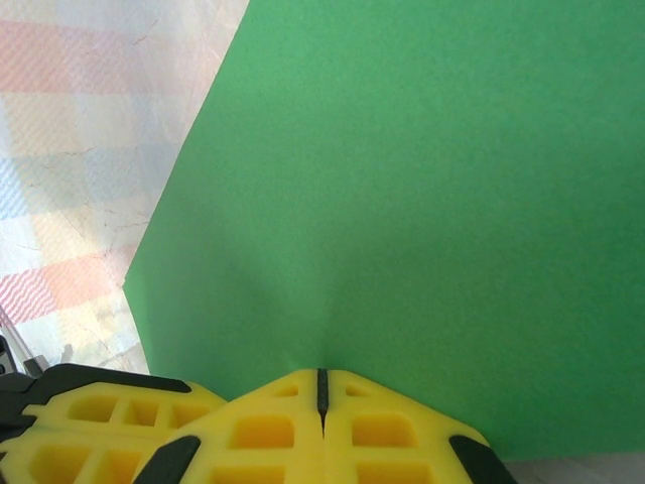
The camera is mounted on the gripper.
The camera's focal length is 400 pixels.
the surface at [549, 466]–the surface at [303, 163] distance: 6.8 cm.
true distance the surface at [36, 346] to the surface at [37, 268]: 16.5 cm.
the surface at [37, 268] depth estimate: 30.1 cm.
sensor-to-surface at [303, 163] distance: 8.2 cm.
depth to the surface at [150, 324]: 16.4 cm.
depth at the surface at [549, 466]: 6.3 cm.
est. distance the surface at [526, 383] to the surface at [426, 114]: 4.5 cm.
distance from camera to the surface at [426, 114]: 6.1 cm.
